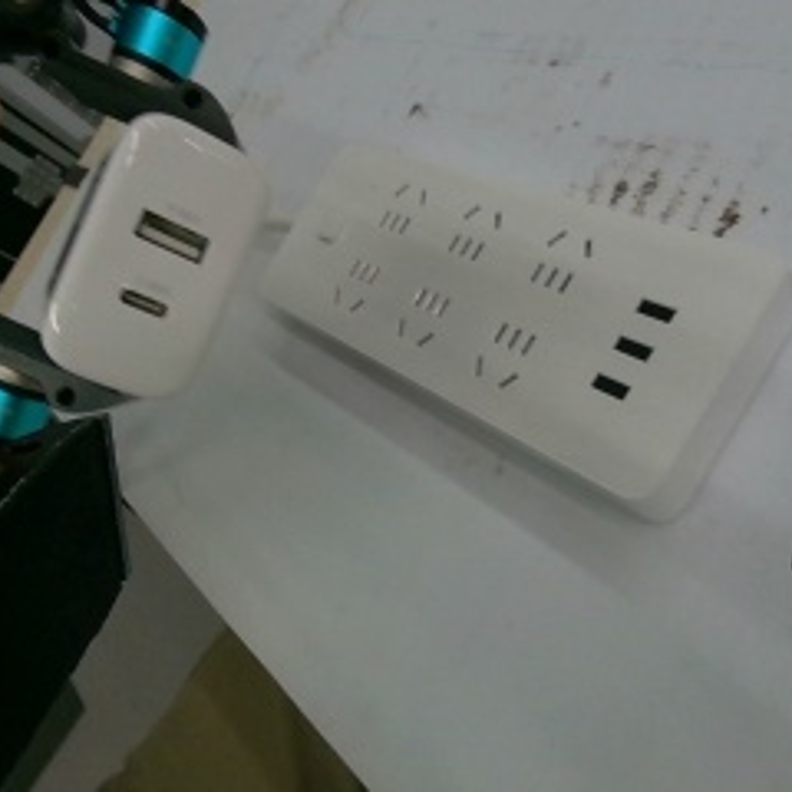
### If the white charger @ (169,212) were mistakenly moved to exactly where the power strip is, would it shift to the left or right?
Right

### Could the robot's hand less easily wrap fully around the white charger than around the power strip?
No

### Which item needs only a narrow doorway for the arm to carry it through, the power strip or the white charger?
The white charger

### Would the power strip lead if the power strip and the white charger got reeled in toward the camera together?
No

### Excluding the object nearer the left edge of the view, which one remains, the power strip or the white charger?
The power strip

